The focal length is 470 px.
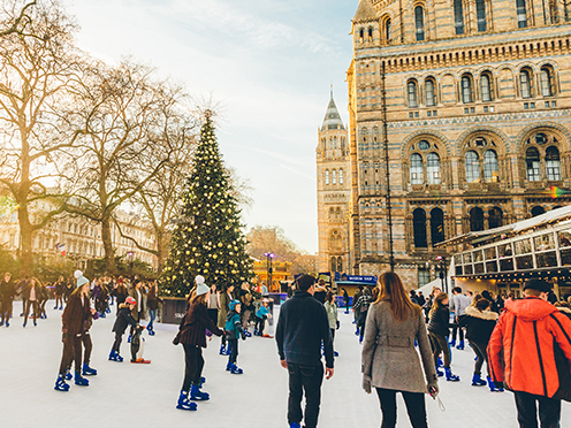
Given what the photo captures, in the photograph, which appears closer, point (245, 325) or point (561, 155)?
point (245, 325)

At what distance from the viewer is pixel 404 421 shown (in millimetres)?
6124

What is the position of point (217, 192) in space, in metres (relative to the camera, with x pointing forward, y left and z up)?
(17.38, 2.59, 0.80)

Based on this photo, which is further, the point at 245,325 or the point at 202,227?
the point at 202,227

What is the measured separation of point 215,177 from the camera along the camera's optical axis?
17495 mm

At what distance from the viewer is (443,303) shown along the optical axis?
8566 mm

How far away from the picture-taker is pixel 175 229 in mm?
17409

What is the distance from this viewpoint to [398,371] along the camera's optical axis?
13.4ft

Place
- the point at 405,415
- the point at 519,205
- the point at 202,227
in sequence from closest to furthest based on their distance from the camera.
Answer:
the point at 405,415
the point at 202,227
the point at 519,205

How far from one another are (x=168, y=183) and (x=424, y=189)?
2072 cm

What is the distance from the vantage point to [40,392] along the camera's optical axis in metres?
6.46

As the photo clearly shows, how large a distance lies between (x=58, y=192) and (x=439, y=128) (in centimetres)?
2959

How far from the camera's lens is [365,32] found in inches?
1618

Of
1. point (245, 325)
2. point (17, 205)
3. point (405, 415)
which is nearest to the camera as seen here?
point (405, 415)

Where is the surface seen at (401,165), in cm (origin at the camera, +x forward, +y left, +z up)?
(3926, -934, 402)

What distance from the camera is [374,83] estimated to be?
40.1m

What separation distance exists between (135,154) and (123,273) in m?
13.4

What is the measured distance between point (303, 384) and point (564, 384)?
7.31ft

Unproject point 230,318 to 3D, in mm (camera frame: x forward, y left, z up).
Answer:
(9248, 1095, -2053)

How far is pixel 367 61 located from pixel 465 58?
778 centimetres

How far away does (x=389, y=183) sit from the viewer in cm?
3918

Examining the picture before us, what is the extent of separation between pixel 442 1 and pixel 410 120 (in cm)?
1089

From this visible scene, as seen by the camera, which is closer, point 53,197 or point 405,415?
point 405,415
